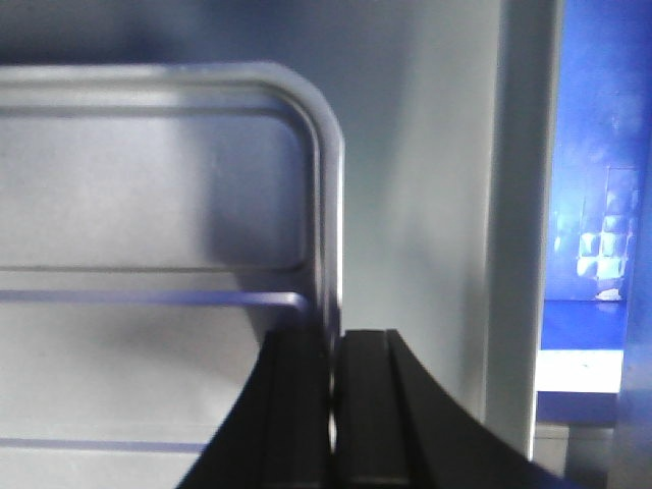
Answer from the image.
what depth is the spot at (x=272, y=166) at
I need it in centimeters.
11.0 centimeters or so.
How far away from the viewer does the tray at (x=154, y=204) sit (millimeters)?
I'd estimate 114 millimeters.
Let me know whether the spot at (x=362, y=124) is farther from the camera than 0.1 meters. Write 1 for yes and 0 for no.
1
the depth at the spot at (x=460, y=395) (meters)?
It's about 0.189 meters away.
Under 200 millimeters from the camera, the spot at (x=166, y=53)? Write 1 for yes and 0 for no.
1
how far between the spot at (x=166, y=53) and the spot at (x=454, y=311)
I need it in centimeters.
Estimated: 13.0 centimeters.
